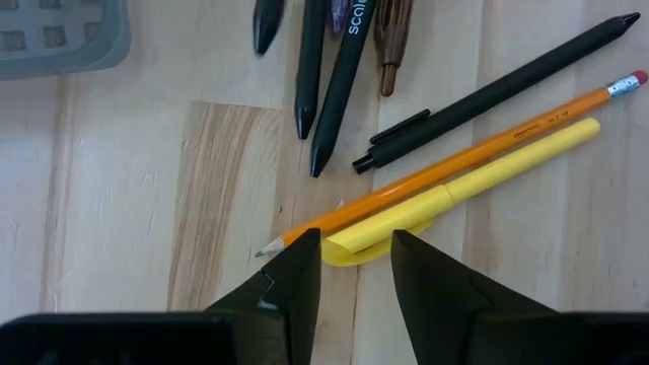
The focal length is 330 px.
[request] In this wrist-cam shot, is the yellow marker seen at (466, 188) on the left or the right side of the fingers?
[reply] Right
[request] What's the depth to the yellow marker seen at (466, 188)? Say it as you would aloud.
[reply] Fourteen centimetres
